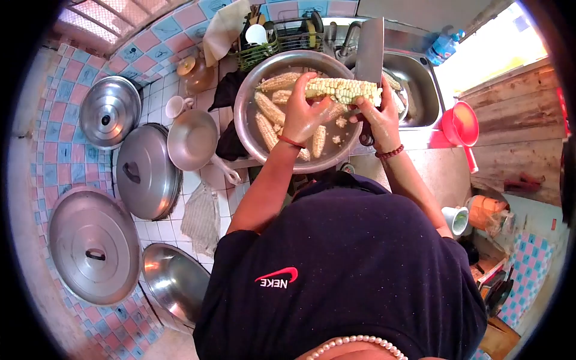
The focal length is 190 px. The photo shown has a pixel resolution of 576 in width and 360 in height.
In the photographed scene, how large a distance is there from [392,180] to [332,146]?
242 mm

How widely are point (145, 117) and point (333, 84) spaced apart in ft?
2.770

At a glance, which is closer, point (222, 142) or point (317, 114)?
point (317, 114)

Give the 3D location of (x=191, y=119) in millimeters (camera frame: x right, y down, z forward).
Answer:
(-362, -221, 565)

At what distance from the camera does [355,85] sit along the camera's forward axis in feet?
0.896

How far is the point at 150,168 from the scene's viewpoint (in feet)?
1.836

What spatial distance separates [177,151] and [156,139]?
15.2cm

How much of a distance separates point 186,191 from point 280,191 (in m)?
0.493

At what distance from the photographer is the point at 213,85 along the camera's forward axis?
0.621m

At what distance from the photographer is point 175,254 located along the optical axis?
78.0 centimetres

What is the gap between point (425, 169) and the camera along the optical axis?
4.270 feet

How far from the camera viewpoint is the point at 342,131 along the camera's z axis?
52.6 cm

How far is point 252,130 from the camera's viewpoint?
0.532 meters

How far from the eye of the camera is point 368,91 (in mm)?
264

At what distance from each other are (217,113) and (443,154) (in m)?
1.804

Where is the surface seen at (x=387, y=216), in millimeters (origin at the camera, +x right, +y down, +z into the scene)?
(109, 40, 191)

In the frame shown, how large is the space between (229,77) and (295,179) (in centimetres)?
88.2

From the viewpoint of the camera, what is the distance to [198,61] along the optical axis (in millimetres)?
499

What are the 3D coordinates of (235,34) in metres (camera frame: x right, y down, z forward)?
(-0.181, -0.466, 0.430)
